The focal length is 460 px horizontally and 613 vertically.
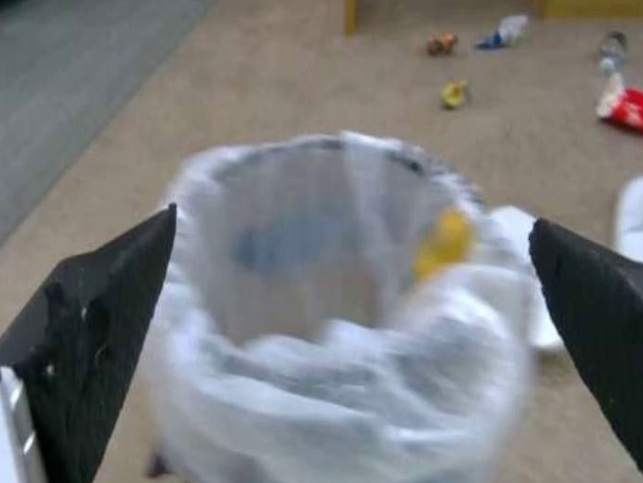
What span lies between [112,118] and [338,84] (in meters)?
0.587

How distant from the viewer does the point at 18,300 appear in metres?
0.708

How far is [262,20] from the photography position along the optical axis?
5.269ft

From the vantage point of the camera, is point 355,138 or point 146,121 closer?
point 355,138

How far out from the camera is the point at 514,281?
26.8cm

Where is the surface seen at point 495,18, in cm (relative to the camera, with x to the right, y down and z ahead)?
(58.7, -56.5, 150.5)

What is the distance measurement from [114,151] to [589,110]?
109.8 centimetres

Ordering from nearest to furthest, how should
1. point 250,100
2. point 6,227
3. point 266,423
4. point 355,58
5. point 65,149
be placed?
point 266,423 → point 6,227 → point 65,149 → point 250,100 → point 355,58

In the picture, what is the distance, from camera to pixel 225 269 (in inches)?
16.15

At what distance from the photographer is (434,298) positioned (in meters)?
0.258

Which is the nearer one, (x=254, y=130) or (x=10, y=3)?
(x=254, y=130)

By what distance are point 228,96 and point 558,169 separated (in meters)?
0.792

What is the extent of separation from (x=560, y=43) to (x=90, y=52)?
4.906ft

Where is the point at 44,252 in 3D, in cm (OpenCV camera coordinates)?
(-48.7, 1.5, 78.4)

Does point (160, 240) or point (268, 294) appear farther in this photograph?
point (268, 294)

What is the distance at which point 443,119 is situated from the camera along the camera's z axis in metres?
1.046

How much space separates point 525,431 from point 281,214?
0.349 m

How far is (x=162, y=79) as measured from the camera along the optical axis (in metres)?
1.279

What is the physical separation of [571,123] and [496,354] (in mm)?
936

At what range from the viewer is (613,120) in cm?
100.0

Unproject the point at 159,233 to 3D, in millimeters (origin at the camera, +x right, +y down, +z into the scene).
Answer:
(-45, -2, 125)

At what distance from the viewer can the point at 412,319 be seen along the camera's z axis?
0.253 meters

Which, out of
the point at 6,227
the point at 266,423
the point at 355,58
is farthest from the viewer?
the point at 355,58
